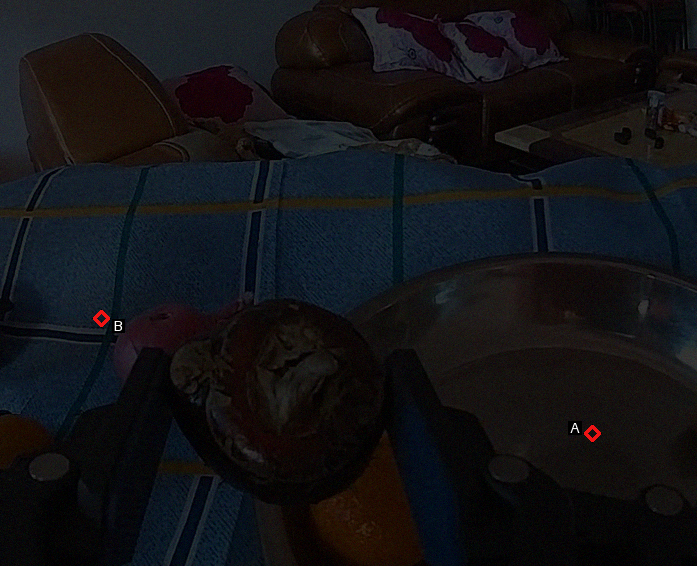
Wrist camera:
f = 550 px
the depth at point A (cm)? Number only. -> 21.7
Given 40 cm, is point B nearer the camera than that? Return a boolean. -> true
